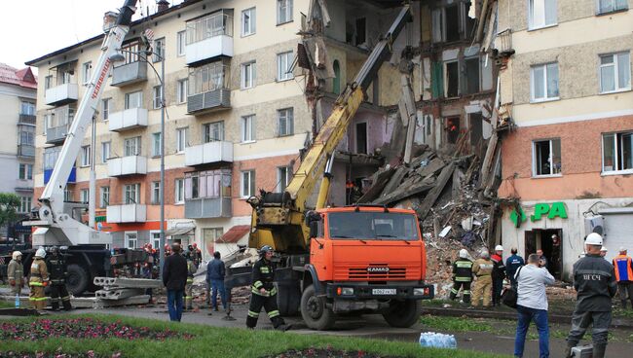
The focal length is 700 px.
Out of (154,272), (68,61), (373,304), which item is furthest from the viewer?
(68,61)

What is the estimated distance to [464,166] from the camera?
3000 centimetres

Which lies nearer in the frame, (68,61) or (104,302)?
(104,302)

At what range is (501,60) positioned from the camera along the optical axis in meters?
27.6

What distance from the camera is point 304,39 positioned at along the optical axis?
1342 inches

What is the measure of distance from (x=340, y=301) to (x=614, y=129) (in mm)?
15574

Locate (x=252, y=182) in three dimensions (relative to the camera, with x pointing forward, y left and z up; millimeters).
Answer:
(37562, 3422, -183)

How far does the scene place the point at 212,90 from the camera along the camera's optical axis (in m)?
38.4

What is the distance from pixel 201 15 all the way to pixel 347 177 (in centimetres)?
1289

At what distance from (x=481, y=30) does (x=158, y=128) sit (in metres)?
21.1

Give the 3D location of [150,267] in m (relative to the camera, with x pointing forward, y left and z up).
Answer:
(29.66, 7.03, -3.73)

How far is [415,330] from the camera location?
1480cm

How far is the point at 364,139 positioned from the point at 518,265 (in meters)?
19.3

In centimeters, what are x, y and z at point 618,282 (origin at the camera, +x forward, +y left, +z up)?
(1836, -793, -272)

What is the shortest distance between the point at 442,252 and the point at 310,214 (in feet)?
38.7

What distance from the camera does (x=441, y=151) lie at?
33250 millimetres

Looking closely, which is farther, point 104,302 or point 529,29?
point 529,29

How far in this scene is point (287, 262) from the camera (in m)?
16.3

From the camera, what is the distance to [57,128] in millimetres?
49406

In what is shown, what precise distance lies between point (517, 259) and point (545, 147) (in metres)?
8.88

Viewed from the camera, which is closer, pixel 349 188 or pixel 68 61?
pixel 349 188

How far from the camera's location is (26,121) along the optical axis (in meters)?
67.5

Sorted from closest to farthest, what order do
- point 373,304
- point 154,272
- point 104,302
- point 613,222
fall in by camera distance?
point 373,304, point 104,302, point 613,222, point 154,272
